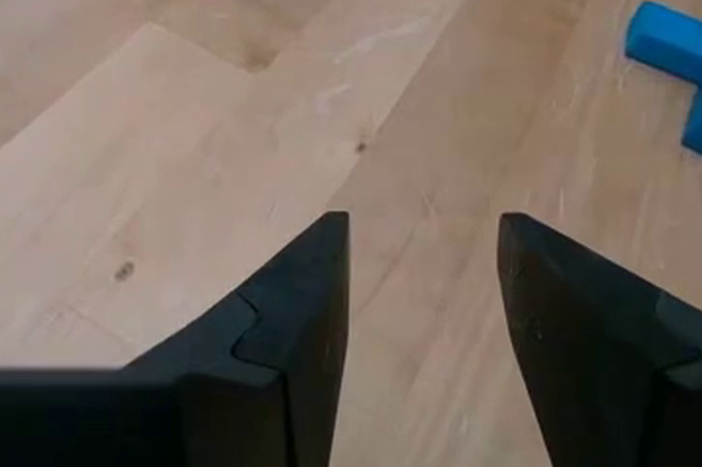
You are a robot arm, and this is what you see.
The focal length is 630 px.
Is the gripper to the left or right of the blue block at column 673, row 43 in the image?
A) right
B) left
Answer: B
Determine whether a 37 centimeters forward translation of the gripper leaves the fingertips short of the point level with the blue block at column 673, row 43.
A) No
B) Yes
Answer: A
